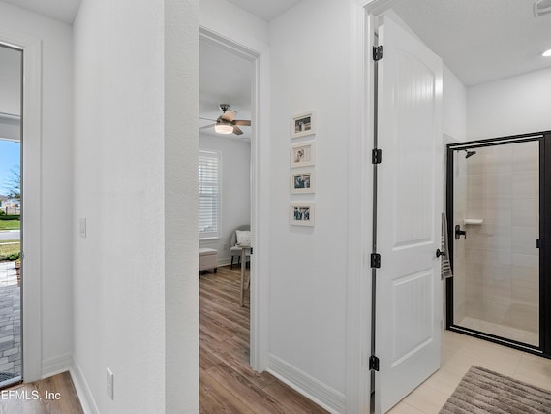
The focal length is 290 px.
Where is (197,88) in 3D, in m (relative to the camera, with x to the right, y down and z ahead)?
(-0.25, -0.38, 0.92)

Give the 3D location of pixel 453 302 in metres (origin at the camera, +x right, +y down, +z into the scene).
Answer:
(1.88, 1.00, 3.14)

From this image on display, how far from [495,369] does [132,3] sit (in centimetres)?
332

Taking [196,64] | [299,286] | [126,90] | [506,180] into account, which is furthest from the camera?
[506,180]

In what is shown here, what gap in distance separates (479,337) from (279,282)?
7.31ft

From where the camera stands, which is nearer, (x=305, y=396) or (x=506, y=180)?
(x=305, y=396)

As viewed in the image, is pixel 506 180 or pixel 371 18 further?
pixel 506 180

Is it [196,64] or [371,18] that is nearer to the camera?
[196,64]

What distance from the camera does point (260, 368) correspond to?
220cm

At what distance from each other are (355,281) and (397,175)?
27.5 inches

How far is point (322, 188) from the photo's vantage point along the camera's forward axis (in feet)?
6.21

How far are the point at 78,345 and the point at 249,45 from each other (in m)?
2.48

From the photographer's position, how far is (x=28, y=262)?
6.60 feet

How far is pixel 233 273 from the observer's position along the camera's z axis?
5.48 metres

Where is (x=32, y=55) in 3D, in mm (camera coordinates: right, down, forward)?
(-1745, -1084, 1993)

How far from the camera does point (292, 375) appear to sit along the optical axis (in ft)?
6.69

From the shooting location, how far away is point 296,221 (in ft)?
6.68

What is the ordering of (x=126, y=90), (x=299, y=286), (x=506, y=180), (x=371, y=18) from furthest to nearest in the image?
1. (x=506, y=180)
2. (x=299, y=286)
3. (x=371, y=18)
4. (x=126, y=90)

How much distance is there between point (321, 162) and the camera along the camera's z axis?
74.9 inches

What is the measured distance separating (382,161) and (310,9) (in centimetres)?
116

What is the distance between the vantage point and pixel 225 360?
2359 mm

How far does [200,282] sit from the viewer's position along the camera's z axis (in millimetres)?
4778

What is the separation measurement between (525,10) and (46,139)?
11.8 feet
